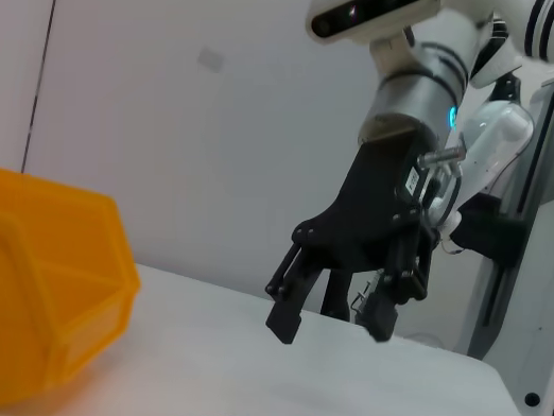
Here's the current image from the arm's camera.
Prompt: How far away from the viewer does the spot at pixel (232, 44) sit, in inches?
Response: roughly 30.4 in

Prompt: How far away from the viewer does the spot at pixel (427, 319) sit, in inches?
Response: roughly 91.0 in

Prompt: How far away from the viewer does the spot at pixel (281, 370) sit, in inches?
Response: roughly 21.5 in

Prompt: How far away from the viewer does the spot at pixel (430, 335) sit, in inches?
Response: roughly 91.2 in

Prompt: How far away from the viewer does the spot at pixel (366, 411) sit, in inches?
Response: roughly 20.0 in

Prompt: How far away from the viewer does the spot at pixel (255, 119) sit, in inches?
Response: roughly 30.7 in

